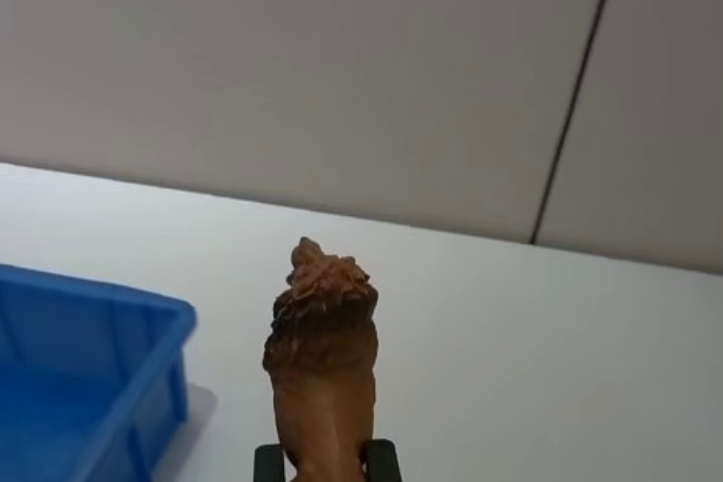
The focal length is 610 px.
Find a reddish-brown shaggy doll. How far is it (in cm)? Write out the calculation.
Location: (325, 377)
Endpoints: (274, 411), (372, 414)
Size in the image = √((372 - 274)² + (414 - 411)²) = 98 px
Real size ≈ 2.8 cm
Depth = focal length × real size / size in the image = 610 × 2.8 / 98 = 17.4 cm
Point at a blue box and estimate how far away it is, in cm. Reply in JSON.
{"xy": [17, 297], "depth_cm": 35.0}
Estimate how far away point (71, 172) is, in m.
0.616
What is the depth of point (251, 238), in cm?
52.1
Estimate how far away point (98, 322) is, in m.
0.347
